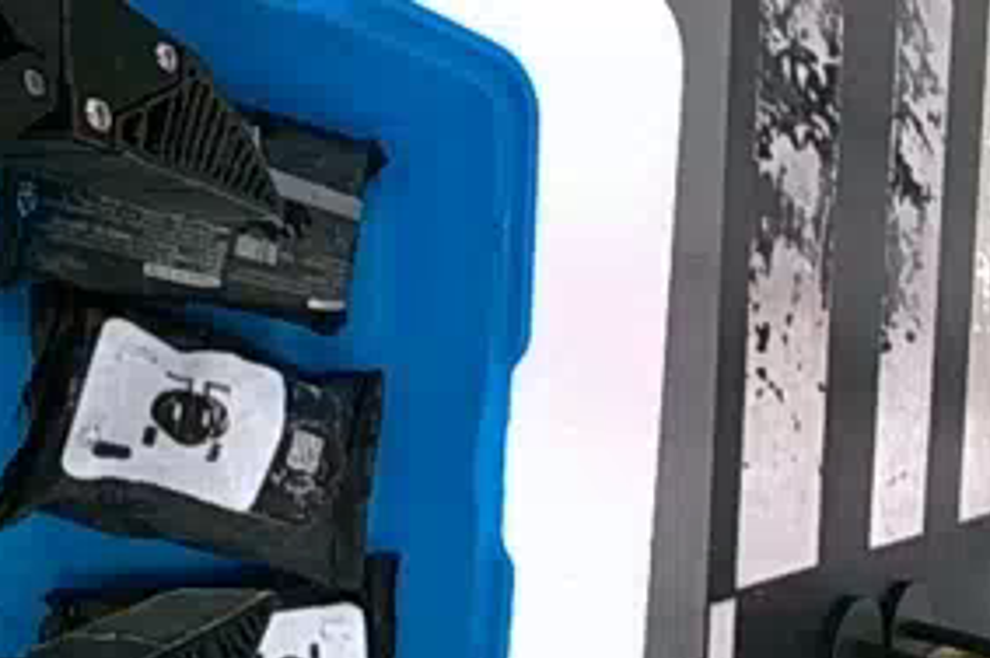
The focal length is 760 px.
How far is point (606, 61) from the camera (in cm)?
43.3
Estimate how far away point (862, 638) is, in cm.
228.8
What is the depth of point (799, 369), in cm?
202.0
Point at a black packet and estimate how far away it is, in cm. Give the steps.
Position in the image: (197, 446)
Endpoints: (29, 409), (371, 465)
Apparent size = √((371 - 29)² + (465 - 409)²) = 347 px
Actual size ≈ 12.0 cm
Depth = focal length × actual size / apparent size = 760 × 12.0 / 347 = 26.3 cm
